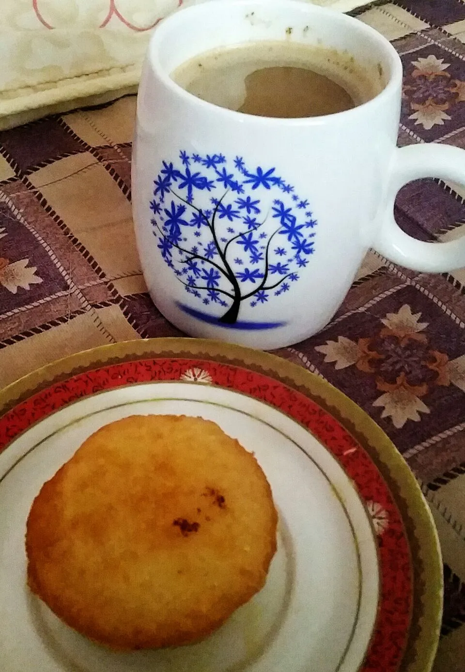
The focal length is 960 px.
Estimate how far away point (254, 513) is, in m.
0.270
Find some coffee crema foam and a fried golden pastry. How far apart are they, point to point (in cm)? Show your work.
Coffee crema foam: at (277, 79), depth ≈ 33.3 cm
Fried golden pastry: at (152, 532), depth ≈ 26.2 cm
Offset in the image plane ≈ 14.8 cm
Depth offset = 33.3 - 26.2 = 7.1 cm
Straight-line distance = √(offset in the image plane² + depth offset²) = √(14.8² + 7.1²) = 16.4 cm
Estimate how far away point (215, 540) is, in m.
0.263
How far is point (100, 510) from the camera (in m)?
0.265
